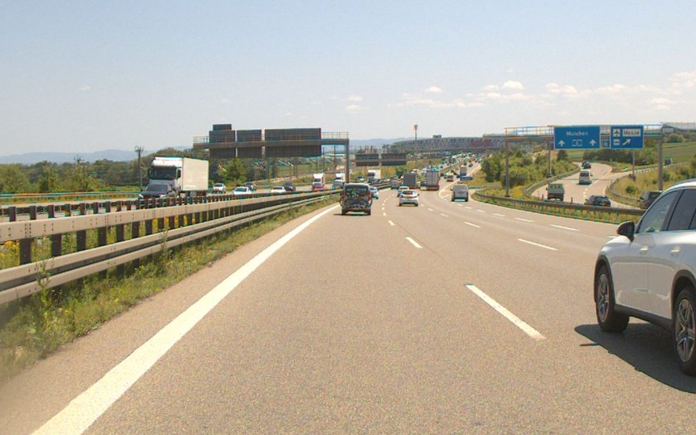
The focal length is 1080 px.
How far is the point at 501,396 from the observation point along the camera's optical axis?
8194 millimetres

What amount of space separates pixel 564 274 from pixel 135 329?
36.4ft

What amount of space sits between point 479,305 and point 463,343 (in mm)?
3801

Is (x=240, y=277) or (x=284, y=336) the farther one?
(x=240, y=277)

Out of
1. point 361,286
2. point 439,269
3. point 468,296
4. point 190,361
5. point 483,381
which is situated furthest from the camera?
point 439,269

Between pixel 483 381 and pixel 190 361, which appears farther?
pixel 190 361

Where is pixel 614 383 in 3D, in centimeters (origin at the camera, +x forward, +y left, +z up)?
(880, -217, -129)

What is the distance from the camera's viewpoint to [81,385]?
855 centimetres

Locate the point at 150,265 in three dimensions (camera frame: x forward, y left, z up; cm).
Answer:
(1989, 362, -84)

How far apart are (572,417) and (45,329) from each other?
217 inches

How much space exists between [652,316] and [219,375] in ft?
14.1

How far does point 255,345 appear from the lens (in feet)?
35.3

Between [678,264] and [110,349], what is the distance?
535 cm

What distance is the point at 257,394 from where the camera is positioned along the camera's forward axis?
325 inches

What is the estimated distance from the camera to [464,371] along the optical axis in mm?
9356

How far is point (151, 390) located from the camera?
8310mm

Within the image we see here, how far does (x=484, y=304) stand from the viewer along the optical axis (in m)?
15.1

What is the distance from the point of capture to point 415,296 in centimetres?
1599

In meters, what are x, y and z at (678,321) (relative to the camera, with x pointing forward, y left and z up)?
(9.78, -3.00, -0.90)

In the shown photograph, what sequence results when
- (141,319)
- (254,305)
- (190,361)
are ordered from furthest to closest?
(254,305), (141,319), (190,361)

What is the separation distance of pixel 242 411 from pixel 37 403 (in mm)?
1507

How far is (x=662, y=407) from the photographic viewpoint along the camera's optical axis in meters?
7.86
